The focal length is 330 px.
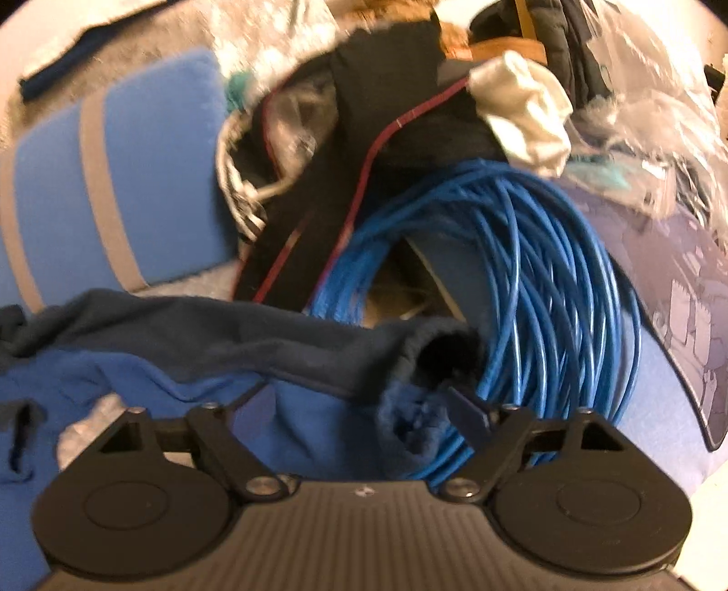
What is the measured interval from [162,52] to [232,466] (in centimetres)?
63.0

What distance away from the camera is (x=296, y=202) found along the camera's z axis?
31.9 cm

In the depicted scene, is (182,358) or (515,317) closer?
(515,317)

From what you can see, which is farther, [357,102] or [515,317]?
[357,102]

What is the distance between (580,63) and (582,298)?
0.552m

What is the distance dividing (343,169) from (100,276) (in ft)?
1.314

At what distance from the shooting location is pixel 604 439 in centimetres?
7.0

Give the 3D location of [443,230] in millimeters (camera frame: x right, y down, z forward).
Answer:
(60, -58, 242)

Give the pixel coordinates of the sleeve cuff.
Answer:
[437,355]

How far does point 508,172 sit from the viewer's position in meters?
0.197

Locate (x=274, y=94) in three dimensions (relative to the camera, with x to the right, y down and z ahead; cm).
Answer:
(-9.6, -23.8, 31.4)

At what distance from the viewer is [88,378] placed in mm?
275

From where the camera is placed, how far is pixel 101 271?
0.399 metres

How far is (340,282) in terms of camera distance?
1.047 feet

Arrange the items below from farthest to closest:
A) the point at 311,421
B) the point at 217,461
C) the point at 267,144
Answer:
the point at 267,144 > the point at 311,421 > the point at 217,461

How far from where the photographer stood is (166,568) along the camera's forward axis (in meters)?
0.033

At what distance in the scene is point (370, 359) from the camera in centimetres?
23.5

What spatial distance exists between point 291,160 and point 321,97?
81mm
